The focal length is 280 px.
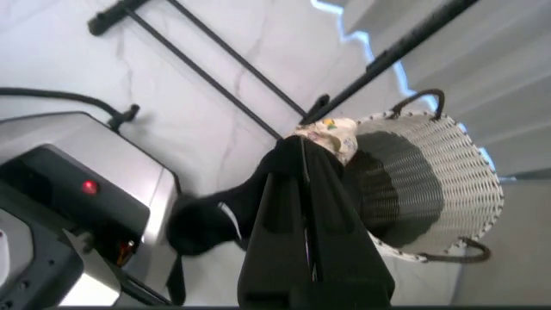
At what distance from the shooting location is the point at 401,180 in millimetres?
907

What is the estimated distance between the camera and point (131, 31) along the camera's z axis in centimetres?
91.2

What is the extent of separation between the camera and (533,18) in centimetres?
80.9

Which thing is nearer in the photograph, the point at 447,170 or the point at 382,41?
the point at 447,170

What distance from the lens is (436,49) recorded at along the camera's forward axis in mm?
1051

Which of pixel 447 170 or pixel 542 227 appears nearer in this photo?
pixel 447 170

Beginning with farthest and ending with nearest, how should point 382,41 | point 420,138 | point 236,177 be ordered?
1. point 382,41
2. point 236,177
3. point 420,138

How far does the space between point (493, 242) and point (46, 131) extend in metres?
1.529

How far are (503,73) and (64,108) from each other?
4.759 feet

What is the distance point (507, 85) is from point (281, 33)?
33.65 inches

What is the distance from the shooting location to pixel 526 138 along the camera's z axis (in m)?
1.088

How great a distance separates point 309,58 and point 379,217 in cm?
66.2

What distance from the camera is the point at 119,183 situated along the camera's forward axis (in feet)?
1.937

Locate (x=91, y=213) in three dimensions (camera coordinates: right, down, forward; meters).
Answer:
(-0.396, 0.130, 0.601)

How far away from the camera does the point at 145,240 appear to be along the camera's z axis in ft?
1.927

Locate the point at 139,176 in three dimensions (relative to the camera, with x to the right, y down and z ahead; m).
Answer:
(-0.293, 0.050, 0.606)

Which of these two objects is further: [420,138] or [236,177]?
[236,177]

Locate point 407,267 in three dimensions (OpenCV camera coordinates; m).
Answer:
(0.525, 0.441, 1.065)

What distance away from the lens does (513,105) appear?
3.369 feet

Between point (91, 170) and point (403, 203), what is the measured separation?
0.892 metres

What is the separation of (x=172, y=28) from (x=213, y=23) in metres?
0.151

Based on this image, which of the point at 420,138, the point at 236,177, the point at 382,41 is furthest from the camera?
the point at 382,41

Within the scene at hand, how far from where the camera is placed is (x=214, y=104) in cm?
95.6
